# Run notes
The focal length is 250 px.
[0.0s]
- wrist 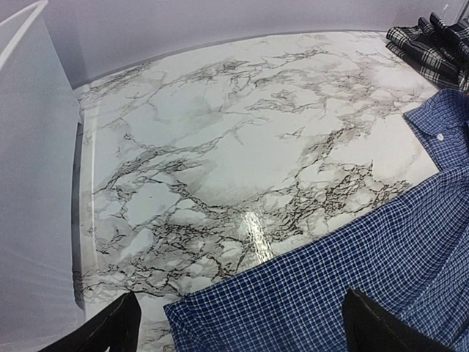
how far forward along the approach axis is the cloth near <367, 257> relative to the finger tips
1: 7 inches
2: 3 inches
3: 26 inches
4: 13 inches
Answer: 2
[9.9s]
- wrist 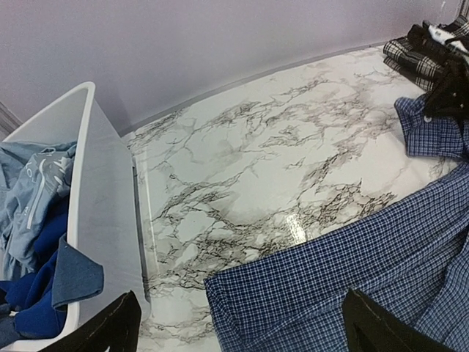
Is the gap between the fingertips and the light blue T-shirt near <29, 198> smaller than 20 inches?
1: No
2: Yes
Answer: 2
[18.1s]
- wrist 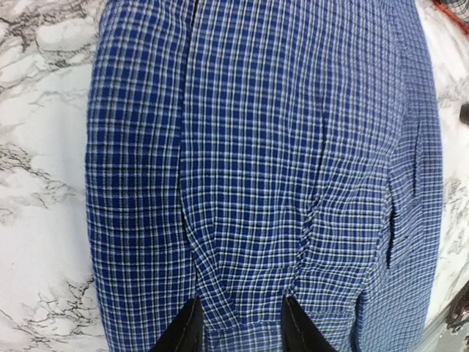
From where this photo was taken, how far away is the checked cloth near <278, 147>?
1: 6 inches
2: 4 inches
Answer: 1
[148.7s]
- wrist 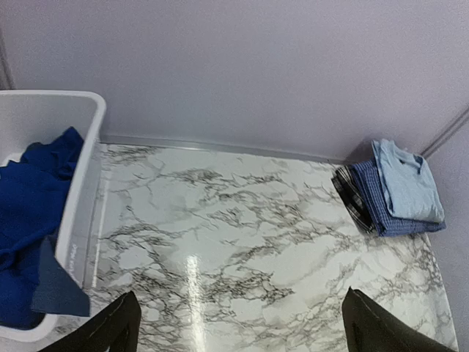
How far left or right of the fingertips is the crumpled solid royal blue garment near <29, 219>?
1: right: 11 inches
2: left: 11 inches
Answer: 2
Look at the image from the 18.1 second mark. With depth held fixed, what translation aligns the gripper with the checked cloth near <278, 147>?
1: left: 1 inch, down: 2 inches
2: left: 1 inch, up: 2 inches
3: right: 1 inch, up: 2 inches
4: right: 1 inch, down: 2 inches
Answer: 3
